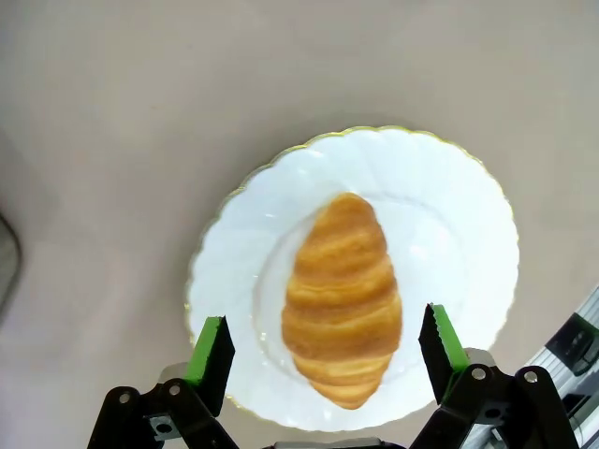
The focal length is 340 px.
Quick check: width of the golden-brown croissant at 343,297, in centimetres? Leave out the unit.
6.5
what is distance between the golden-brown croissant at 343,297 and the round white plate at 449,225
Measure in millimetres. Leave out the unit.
85
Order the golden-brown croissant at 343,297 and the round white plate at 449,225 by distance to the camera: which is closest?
golden-brown croissant
